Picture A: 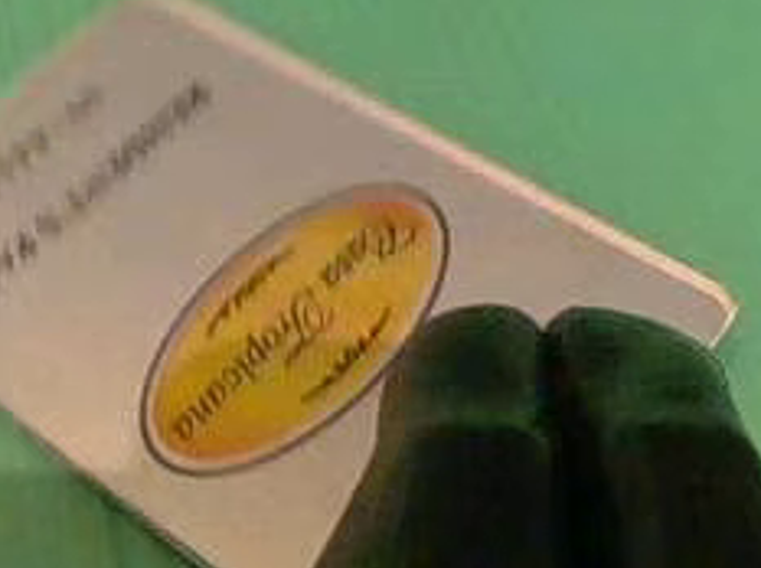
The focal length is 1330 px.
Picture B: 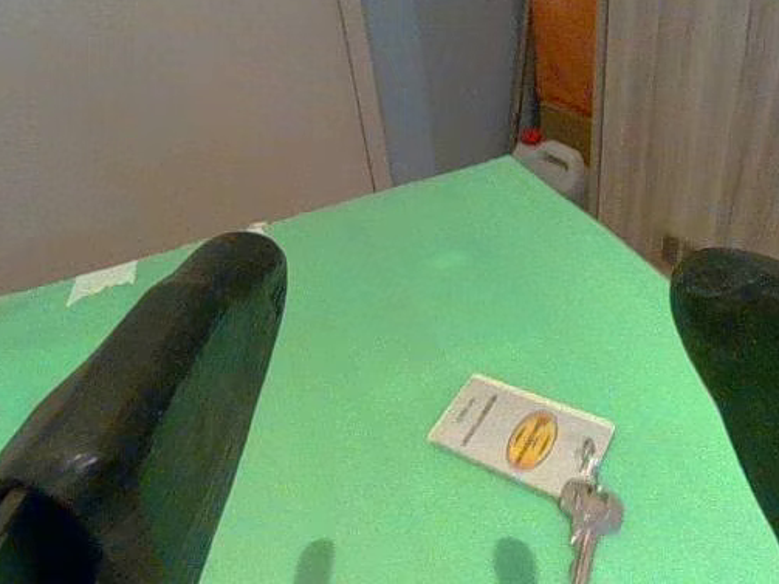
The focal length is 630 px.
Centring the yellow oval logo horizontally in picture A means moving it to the right.
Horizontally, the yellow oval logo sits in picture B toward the right.
